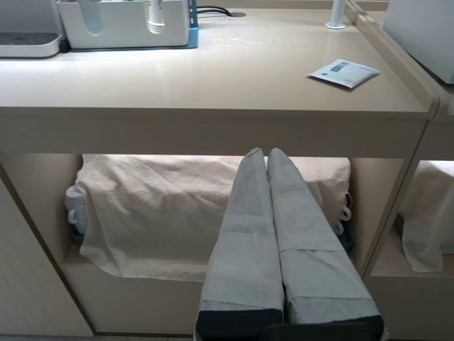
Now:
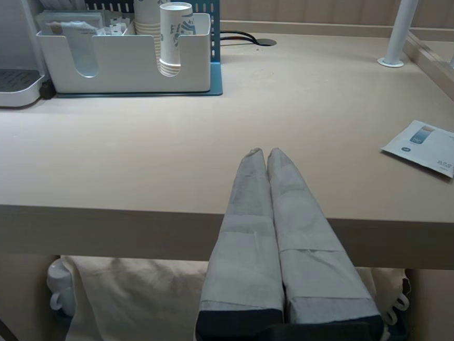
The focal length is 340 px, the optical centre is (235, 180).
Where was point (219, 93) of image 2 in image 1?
[195, 46]
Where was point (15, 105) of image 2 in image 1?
[41, 55]
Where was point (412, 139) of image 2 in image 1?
[332, 69]
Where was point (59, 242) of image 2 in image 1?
[79, 139]
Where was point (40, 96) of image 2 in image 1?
[59, 50]
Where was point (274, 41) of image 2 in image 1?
[244, 14]
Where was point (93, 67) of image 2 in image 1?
[99, 27]
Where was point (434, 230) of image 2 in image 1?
[333, 117]
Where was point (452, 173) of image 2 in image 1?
[352, 85]
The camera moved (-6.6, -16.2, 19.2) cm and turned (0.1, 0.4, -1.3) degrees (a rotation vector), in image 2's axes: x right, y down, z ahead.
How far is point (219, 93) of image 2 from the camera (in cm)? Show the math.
Same point in image 1: (195, 46)
Lens distortion: small
Without the rotation = (195, 46) rotated by (-0.1, -0.4, 1.3) degrees = (196, 46)
Parallax in y = 46 - 93 = -47 px
Pixels from centre = 46 - 180 = -134 px
Depth = (focal length × move down - pixels from centre × move ahead) / parallax = (340 × (-16.2) - (-134) × 19.2) / (-47) = (-5508 - (-2572.8)) / (-47) = -2935.2 / (-47) = 62.5 cm
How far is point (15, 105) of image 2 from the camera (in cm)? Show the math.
Same point in image 1: (41, 55)
Lens distortion: small
Without the rotation = (41, 55) rotated by (-0.1, -0.4, 1.3) degrees = (41, 51)
Parallax in y = 51 - 105 = -54 px
Pixels from centre = 51 - 180 = -129 px
Depth = (focal length × move down - pixels from centre × move ahead) / parallax = (340 × (-16.2) - (-129) × 19.2) / (-54) = (-5508 - (-2476.8)) / (-54) = -3031.2 / (-54) = 56.1 cm
